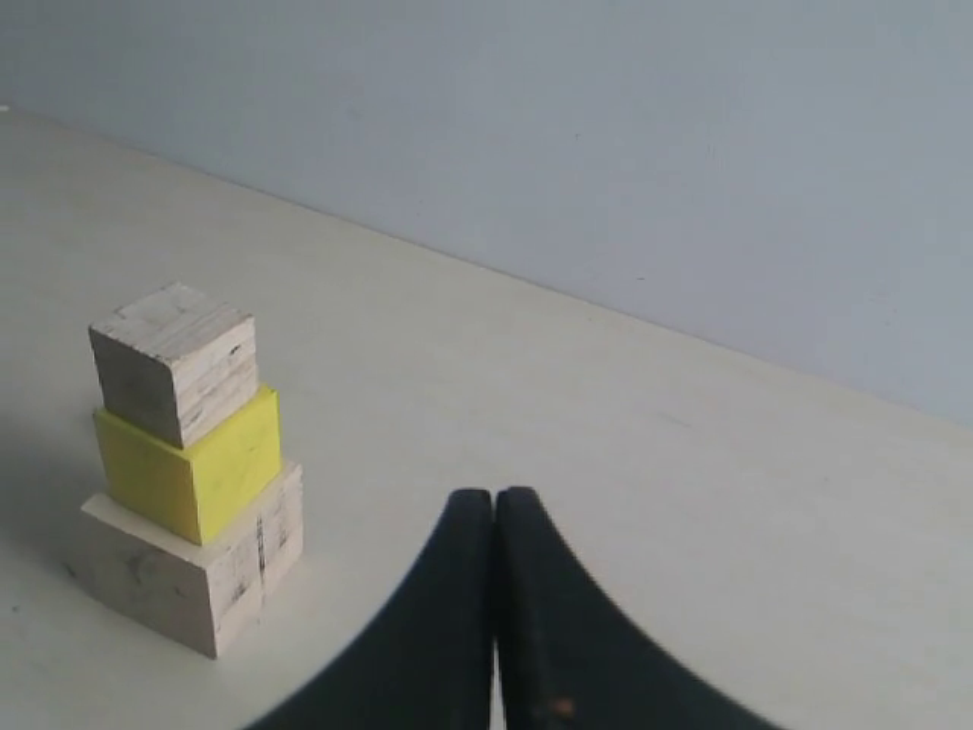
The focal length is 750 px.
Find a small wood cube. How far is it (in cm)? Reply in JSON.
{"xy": [198, 593], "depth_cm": 37.7}
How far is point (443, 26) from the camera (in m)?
0.680
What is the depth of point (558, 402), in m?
0.628
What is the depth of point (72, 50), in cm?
86.9
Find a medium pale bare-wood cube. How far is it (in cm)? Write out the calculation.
Pixel: (177, 350)
Edge pixels: (104, 400), (254, 329)
Apparent span = sqrt((254 - 104)**2 + (400 - 329)**2) = 166 px
Real span ~ 7.5 cm
Distance = focal length * real span / apparent span = 750 * 7.5 / 166 = 33.9 cm
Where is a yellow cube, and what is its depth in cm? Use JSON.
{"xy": [190, 490], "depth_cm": 35.0}
